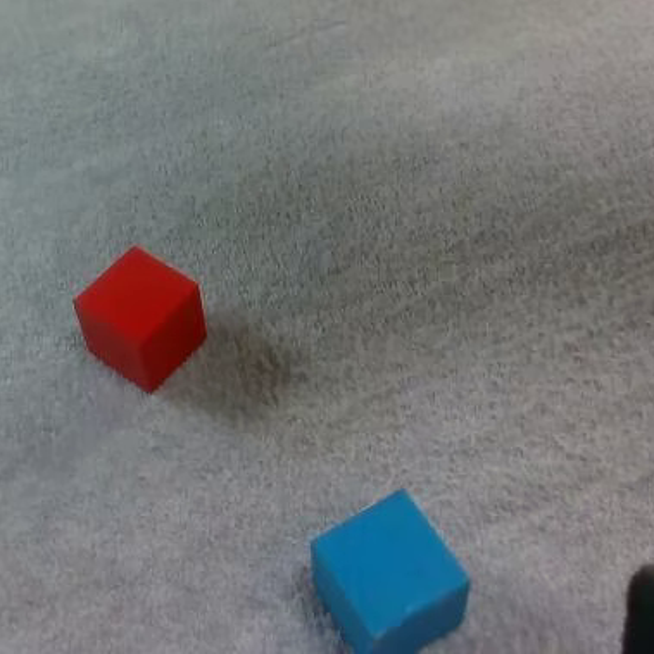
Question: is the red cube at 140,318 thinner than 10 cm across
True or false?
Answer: true

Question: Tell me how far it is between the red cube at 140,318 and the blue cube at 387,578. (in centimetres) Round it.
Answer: 13 cm

